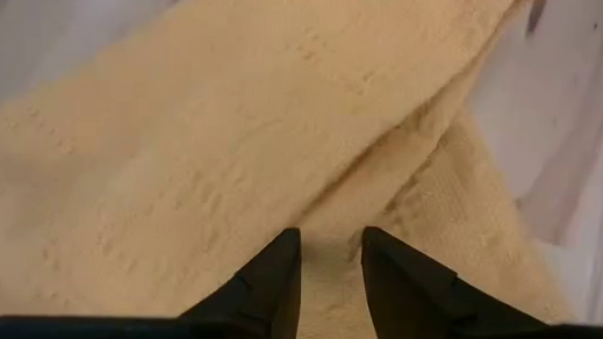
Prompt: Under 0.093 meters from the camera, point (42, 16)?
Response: No.

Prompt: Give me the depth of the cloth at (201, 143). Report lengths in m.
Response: 0.144 meters.

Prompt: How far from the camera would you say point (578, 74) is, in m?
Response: 0.181 meters.

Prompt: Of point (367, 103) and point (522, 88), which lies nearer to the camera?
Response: Point (367, 103).

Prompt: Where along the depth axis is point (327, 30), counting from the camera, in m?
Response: 0.163 meters.

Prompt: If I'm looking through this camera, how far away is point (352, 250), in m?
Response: 0.133 meters.

